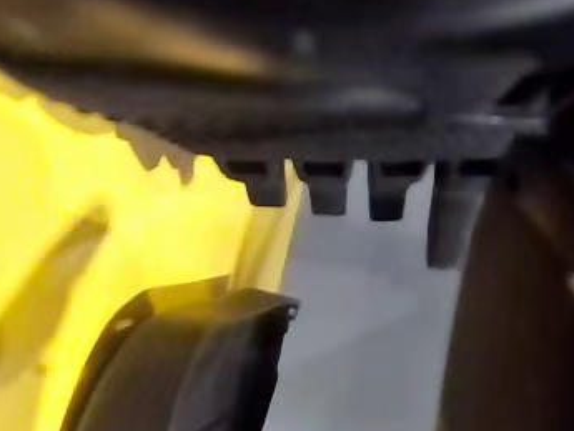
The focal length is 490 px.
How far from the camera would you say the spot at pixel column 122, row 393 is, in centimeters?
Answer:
21.6 cm
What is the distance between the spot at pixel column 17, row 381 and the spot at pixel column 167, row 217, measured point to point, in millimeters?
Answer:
103 mm
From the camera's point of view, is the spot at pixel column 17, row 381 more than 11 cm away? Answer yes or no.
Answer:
Yes
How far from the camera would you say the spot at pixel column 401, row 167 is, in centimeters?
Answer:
10.0 cm
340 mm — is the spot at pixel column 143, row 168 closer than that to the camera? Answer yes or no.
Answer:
Yes
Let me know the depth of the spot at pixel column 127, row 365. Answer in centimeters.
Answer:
22.3 cm
